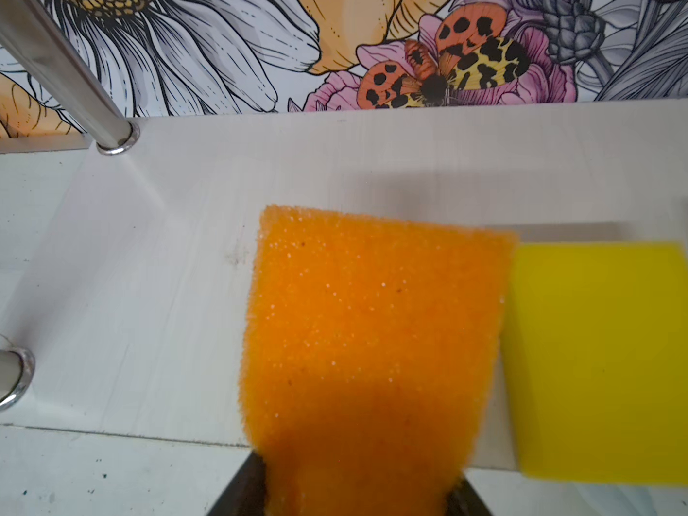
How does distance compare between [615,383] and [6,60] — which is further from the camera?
[6,60]

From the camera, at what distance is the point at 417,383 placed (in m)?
0.08

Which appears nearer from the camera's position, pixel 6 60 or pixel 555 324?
pixel 555 324

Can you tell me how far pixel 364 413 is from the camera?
0.08 m

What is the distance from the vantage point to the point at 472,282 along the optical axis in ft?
0.27

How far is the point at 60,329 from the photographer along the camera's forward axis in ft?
0.59

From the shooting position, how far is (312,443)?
7.8cm

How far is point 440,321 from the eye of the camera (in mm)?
80

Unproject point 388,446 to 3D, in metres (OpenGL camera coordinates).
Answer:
(0.011, -0.042, -0.076)

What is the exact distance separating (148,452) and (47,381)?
0.08 m

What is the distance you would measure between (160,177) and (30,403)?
138 millimetres

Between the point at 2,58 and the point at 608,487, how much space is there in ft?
1.86

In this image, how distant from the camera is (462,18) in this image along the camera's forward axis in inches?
10.89

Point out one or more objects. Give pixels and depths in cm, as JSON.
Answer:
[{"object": "orange sponge", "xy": [374, 324], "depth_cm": 8.2}]

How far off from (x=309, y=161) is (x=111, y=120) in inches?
5.42

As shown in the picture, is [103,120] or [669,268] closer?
[669,268]

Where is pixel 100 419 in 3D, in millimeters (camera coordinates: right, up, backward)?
(-118, -73, -156)

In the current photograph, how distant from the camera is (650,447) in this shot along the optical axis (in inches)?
4.27
